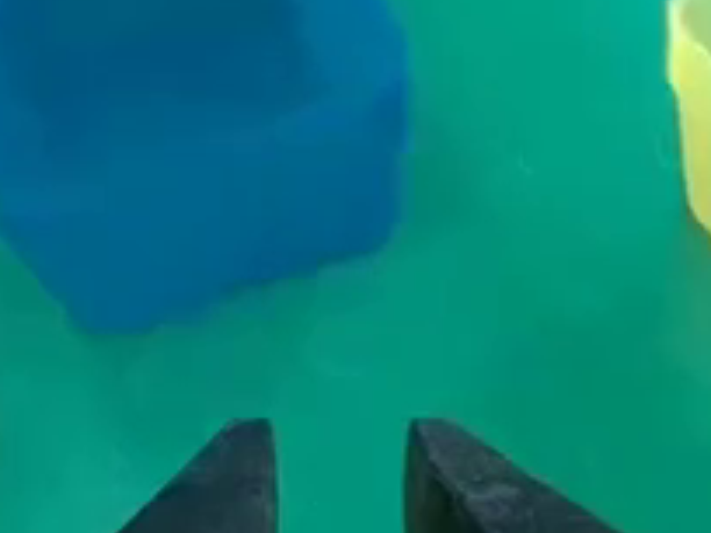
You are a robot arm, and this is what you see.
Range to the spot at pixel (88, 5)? 45.3 centimetres
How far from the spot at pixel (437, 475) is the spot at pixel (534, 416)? 21.6 centimetres
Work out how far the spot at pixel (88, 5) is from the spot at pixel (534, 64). 17.9 centimetres
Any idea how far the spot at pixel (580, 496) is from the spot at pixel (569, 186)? 11.2 centimetres
